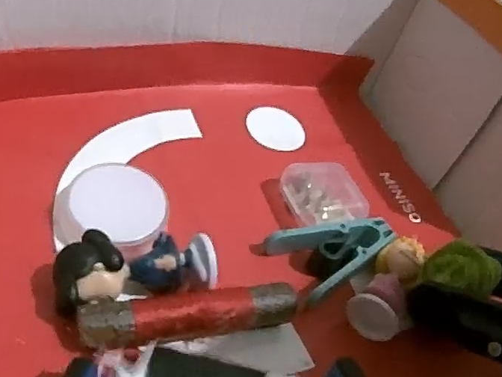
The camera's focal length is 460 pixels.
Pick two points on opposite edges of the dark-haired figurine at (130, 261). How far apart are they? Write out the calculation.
Physical span ≈ 5.2 cm
Edges: (53, 278), (211, 245)
Apparent span = √((211 - 53)² + (278 - 245)²) = 161 px
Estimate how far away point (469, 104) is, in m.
0.208
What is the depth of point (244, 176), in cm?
20.6
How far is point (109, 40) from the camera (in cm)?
19.3
